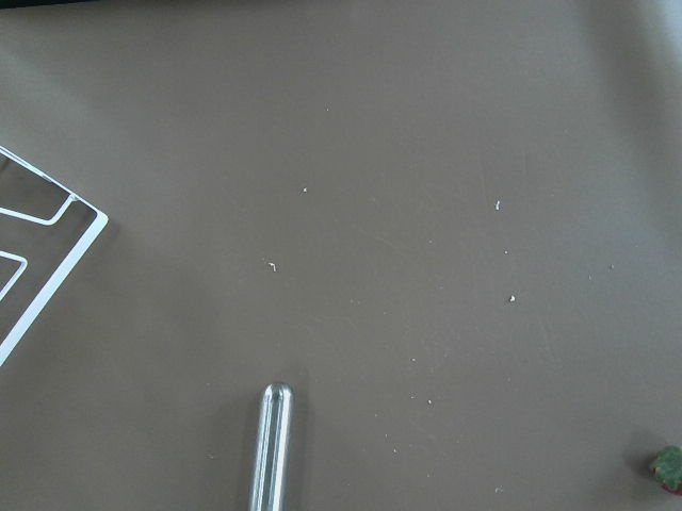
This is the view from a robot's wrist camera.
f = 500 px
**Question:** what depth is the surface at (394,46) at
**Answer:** 40.0 cm.

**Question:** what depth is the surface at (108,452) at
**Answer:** 34.2 cm.

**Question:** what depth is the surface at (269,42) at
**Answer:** 39.9 cm.

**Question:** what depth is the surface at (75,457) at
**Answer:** 34.2 cm.

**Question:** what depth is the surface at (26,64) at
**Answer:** 39.3 cm.

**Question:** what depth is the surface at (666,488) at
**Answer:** 32.8 cm.

